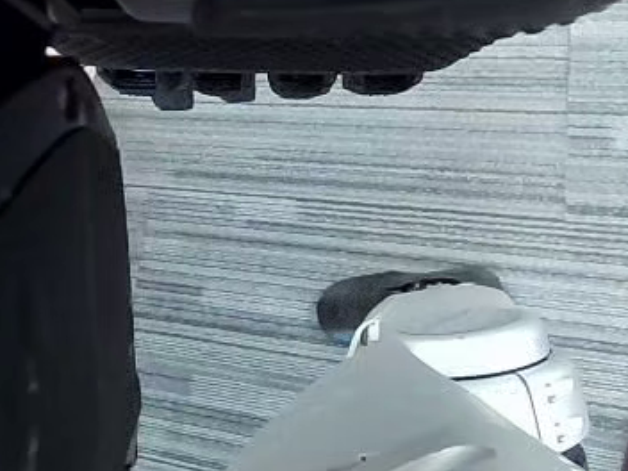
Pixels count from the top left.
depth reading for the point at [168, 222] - 682 mm
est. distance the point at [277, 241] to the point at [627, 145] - 378 mm
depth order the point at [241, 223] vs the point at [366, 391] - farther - the point at [241, 223]
